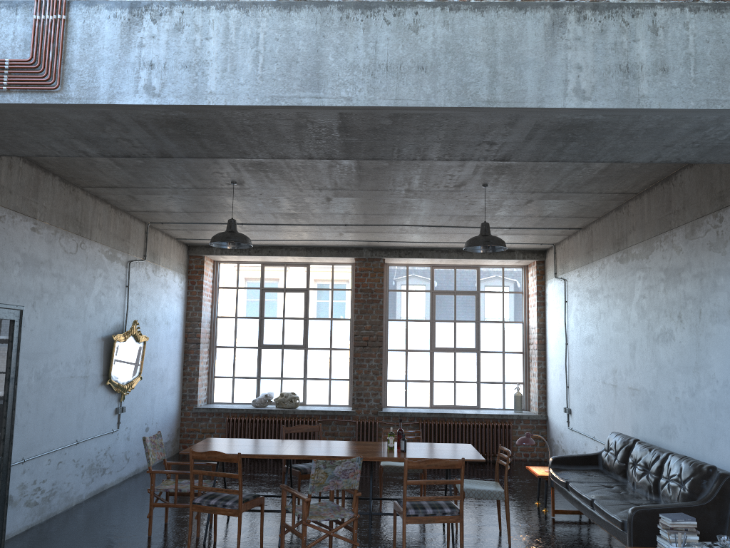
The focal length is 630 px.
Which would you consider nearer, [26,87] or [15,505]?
[26,87]

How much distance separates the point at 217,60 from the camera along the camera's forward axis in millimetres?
3852

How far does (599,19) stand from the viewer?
12.5 feet

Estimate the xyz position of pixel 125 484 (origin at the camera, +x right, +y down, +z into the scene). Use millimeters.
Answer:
(-3417, 2991, 9006)

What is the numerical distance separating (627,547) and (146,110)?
189 inches

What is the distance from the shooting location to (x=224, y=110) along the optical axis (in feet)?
12.8

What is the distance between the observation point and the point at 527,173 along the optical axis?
22.4 feet

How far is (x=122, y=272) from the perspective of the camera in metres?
9.09

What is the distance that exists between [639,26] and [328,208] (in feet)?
17.8

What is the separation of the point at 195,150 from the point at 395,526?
398 cm

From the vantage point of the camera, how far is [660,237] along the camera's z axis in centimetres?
700

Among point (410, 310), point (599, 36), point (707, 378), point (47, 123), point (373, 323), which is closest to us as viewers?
point (599, 36)

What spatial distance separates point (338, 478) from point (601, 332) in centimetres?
485

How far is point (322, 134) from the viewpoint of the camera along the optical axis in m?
4.31

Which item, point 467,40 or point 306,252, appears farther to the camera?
point 306,252

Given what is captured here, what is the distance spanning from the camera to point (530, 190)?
755cm

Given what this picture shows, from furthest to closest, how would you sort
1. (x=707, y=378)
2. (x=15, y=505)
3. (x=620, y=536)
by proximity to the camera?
(x=15, y=505) → (x=707, y=378) → (x=620, y=536)

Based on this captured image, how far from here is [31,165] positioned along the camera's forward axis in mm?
6707

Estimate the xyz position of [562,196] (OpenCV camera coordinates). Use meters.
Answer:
(2.45, -0.96, 7.83)

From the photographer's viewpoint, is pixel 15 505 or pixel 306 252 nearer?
pixel 15 505

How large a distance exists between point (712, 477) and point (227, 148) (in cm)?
478

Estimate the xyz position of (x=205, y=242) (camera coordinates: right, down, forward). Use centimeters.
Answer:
(-299, -58, 1188)

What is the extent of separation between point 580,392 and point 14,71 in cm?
856
